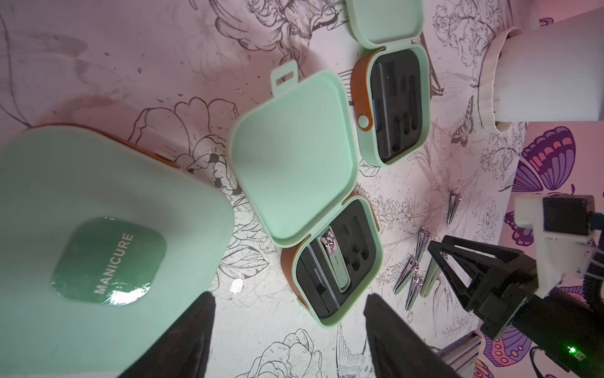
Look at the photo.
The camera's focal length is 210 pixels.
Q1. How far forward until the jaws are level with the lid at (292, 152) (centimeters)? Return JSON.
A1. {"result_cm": 9.2}

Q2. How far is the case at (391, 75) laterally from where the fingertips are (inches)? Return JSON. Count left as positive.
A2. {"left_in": -4.0}

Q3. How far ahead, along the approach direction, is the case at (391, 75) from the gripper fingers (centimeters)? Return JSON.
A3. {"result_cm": 17.5}

